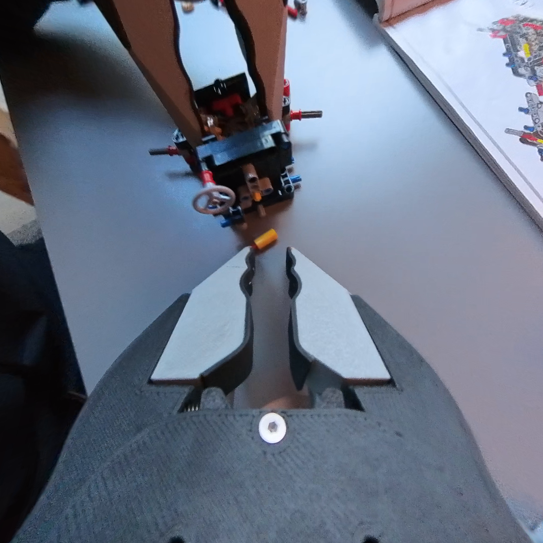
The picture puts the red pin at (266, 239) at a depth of 15.8 cm.
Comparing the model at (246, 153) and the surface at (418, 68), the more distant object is the surface at (418, 68).
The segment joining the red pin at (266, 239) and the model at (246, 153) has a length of 5.5 cm.
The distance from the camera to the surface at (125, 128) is 20.3 cm.
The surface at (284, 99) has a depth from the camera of 16.2 cm.
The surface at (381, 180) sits 16.7 cm from the camera.
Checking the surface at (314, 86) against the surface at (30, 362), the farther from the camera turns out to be the surface at (314, 86).
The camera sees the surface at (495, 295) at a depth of 14.1 cm.
